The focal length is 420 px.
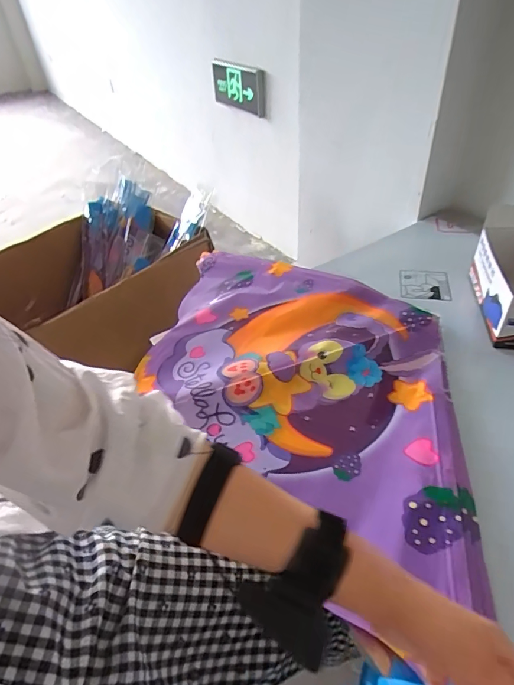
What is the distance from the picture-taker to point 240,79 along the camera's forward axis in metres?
1.628

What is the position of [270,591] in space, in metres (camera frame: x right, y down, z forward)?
(0.010, 0.180, 0.307)

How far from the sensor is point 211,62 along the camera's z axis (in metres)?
1.802

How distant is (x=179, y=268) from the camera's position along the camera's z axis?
1078 mm

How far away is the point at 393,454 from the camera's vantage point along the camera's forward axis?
557 mm

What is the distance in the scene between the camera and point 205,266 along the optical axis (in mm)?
996

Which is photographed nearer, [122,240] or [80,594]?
[80,594]

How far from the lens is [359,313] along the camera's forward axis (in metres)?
0.744

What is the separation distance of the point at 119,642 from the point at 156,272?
0.850 m

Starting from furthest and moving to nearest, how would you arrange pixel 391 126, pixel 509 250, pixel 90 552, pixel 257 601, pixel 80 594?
pixel 391 126
pixel 509 250
pixel 90 552
pixel 80 594
pixel 257 601

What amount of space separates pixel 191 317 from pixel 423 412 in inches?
17.48

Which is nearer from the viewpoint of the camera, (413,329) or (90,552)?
(90,552)

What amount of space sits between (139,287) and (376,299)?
2.002ft

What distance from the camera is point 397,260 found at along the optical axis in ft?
2.904

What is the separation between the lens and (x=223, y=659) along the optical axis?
45.9cm

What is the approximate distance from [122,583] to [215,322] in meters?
0.469

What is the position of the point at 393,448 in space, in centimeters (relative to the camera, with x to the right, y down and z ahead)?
(18.1, 14.1, 56.5)

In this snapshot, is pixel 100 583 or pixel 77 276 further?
pixel 77 276

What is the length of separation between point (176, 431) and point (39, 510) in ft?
0.372

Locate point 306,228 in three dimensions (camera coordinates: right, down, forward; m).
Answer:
(0.204, -0.472, 1.754)

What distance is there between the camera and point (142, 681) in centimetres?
37.7

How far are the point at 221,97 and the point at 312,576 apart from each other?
1.969m

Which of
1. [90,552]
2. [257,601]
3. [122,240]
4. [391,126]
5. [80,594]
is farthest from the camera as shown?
[122,240]
